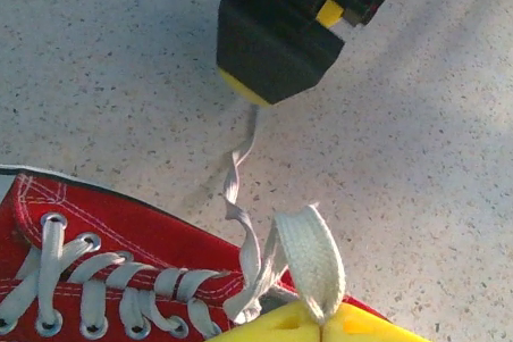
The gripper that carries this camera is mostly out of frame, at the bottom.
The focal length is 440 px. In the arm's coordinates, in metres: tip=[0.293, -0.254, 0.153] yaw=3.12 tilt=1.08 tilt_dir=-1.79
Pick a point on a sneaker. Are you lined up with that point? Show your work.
Sneaker: pixel (100, 225)
Where the gripper would land, going straight down: (321, 330)
Offset right in the picture ≈ -0.065 m
Offset up in the picture ≈ 0.060 m
Picture right, in the arm's axes = (cos(yaw), sin(yaw)) = (cos(3.12), sin(3.12)) = (-1.000, 0.022)
Picture up, in the arm's axes = (-sin(yaw), cos(yaw)) = (-0.022, -1.000)
Move = offset right × picture right + offset up × picture up = -0.065 × (-1.000, 0.022) + 0.060 × (-0.022, -1.000) = (0.064, -0.061) m
Goal = tip + move = (0.293, -0.254) + (0.064, -0.061) = (0.357, -0.315) m
Length of the move = √(0.064² + (-0.061)²) = 0.088 m
Lined up (within 0.02 m)? 0.088 ≥ 0.02, so no
